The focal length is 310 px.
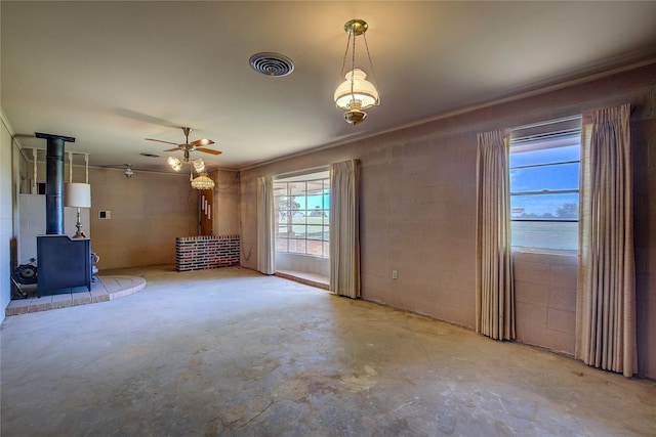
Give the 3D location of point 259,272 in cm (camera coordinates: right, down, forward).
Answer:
(-157, 125, 714)

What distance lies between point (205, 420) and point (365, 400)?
3.54 ft

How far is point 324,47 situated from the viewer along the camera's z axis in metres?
2.25

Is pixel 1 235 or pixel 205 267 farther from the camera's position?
pixel 205 267

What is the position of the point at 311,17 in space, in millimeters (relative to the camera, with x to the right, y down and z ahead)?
(-105, -1243, 1917)

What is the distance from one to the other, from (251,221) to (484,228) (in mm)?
5674

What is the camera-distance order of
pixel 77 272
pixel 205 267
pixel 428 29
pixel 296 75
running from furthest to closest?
pixel 205 267 → pixel 77 272 → pixel 296 75 → pixel 428 29

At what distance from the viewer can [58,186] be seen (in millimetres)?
4727

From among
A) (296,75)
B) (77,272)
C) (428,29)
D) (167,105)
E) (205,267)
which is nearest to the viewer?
(428,29)

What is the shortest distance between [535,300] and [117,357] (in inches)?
159

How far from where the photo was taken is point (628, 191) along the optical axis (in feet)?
8.19

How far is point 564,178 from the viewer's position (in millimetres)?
3012

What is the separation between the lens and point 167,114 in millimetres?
3652

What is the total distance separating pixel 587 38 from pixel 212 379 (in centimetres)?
377

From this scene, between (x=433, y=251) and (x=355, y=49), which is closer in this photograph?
(x=355, y=49)

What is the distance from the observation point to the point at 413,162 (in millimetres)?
4164

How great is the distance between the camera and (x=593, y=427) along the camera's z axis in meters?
1.94

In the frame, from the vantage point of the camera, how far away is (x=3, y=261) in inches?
153

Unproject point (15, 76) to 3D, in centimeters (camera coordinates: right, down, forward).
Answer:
(-270, -123, 268)

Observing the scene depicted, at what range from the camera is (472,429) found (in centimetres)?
192

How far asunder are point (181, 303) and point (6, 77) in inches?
127

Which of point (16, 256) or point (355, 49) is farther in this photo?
point (16, 256)

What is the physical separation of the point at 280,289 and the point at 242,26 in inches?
173
